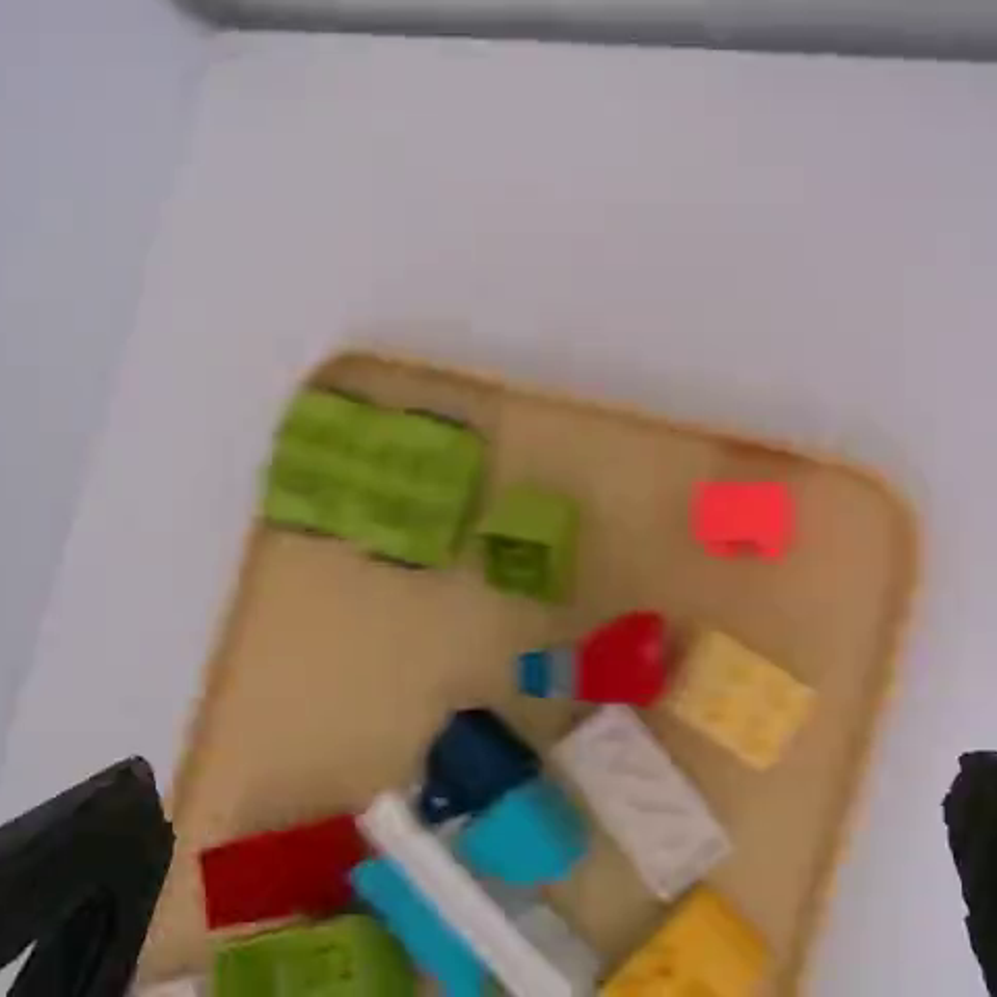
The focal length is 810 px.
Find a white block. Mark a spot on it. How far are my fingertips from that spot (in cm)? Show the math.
Where the fingertips would meet: pixel (559, 800), depth: about 9.5 cm
White block: pixel (642, 798), depth: about 28.8 cm
Ahead = object depth - fingertip depth = 28.8 - 9.5 = 19.3 cm
Right of the fingertips: about 3.0 cm
Down from the fingertips: about 6.9 cm
Straight-line distance = sqrt(ahead^2 + right^2 + down^2) = sqrt(19.3^2 + 3.0^2 + 6.9^2) = 20.7 cm
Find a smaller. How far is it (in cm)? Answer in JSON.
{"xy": [532, 545], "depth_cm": 30.4}
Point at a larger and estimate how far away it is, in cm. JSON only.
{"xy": [374, 478], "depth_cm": 32.8}
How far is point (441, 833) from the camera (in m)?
0.285
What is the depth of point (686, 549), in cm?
30.8
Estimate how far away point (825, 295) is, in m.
0.307
